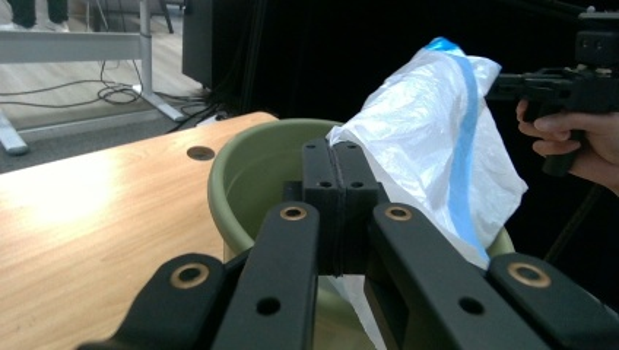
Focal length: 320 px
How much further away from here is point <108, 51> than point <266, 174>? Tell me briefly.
Point <108, 51> is 142.1 cm farther back.
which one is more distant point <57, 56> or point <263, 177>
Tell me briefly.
That's point <57, 56>.
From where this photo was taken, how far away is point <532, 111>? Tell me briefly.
33.7 cm or so.
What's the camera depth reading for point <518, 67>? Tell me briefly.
I'd estimate 98.6 cm.
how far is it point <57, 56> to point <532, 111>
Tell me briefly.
I'd say 198.4 cm.
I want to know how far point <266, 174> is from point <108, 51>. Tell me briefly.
Looks like 189.5 cm.
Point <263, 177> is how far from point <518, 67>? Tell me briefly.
My estimate is 104.1 cm.
